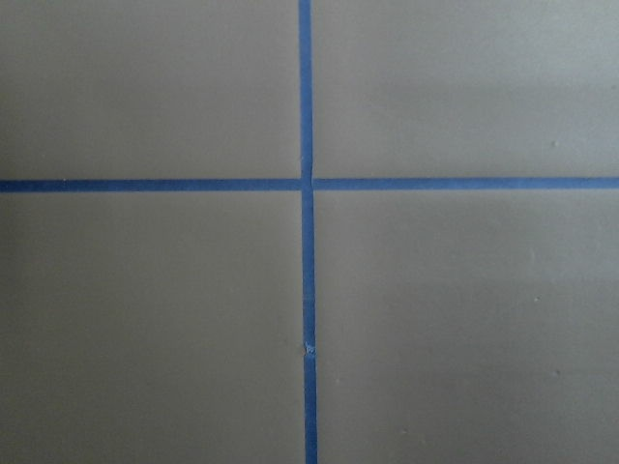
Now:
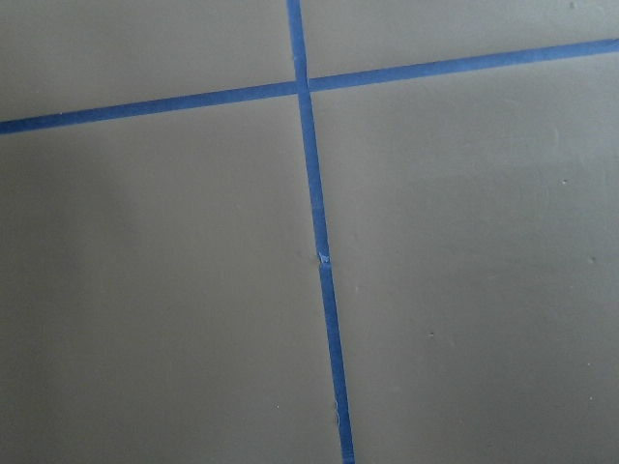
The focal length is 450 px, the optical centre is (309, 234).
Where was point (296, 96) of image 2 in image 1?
[299, 192]
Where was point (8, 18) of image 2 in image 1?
[24, 81]
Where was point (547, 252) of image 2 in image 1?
[517, 363]
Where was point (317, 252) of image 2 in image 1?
[304, 342]
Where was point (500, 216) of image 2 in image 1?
[477, 324]
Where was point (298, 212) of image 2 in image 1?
[289, 301]
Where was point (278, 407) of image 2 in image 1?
out of view
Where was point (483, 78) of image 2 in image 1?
[471, 198]
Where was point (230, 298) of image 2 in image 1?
[212, 380]
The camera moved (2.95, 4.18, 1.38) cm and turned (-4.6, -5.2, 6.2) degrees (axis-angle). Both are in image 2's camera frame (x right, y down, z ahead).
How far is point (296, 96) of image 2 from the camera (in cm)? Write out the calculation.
In image 1: (299, 192)
Lens distortion: small
With the camera's turn undone = (299, 192) rotated by (4.6, 5.2, -6.2) degrees = (333, 154)
Shift in y = 154 - 96 = 58 px
Pixels from centre = 154 - 234 = -80 px
Depth = (focal length · move down - pixels from centre · move ahead) / shift = (450 · 4.18 - (-80) · 1.38) / 58 = (1881 - (-110.4)) / 58 = 1991.4 / 58 = 34.3 cm
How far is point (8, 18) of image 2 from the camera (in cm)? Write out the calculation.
In image 1: (24, 81)
Lens distortion: small
With the camera's turn undone = (24, 81) rotated by (4.6, 5.2, -6.2) degrees = (55, 78)
Shift in y = 78 - 18 = 60 px
Pixels from centre = 78 - 234 = -156 px
Depth = (focal length · move down - pixels from centre · move ahead) / shift = (450 · 4.18 - (-156) · 1.38) / 60 = (1881 - (-215.28)) / 60 = 2096.28 / 60 = 34.9 cm
